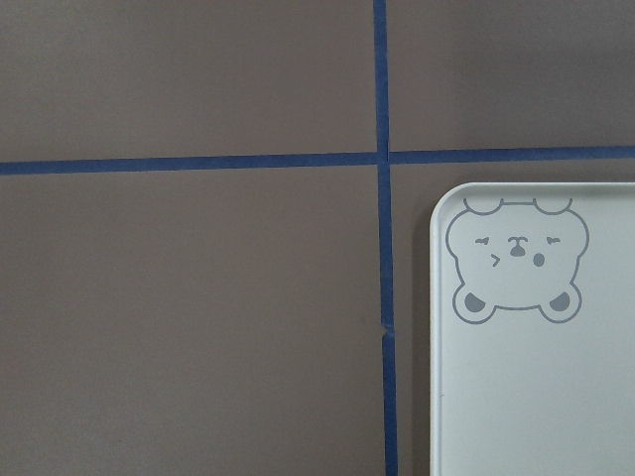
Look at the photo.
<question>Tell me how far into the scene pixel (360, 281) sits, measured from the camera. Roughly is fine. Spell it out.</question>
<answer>Thirty-six centimetres.</answer>
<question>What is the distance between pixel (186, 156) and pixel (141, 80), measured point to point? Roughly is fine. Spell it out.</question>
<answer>Seven centimetres.</answer>
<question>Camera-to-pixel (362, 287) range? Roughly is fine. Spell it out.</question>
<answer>Thirty-six centimetres.</answer>
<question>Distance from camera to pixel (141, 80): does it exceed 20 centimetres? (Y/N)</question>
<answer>Y.</answer>
